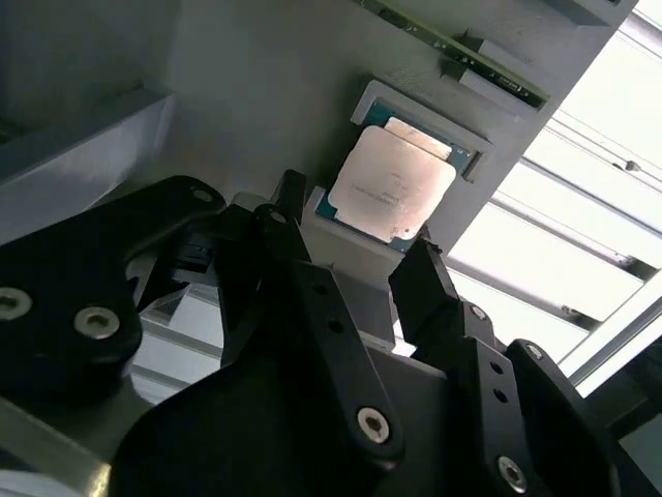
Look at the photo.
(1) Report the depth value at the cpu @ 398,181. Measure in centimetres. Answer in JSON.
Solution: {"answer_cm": 16.7}
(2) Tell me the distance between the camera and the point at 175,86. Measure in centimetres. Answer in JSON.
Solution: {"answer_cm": 16.5}
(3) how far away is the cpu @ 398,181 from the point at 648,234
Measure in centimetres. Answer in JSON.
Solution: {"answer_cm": 13.7}
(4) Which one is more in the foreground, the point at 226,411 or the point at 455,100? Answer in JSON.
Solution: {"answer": "point at 226,411"}
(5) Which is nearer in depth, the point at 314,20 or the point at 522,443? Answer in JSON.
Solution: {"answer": "point at 522,443"}
